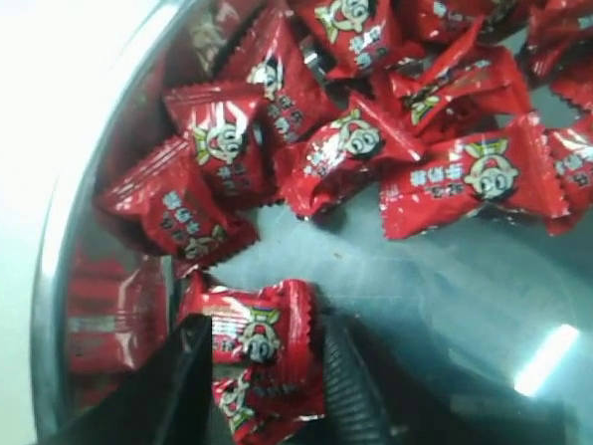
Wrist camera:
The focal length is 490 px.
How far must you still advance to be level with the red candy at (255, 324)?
0.6 inches.
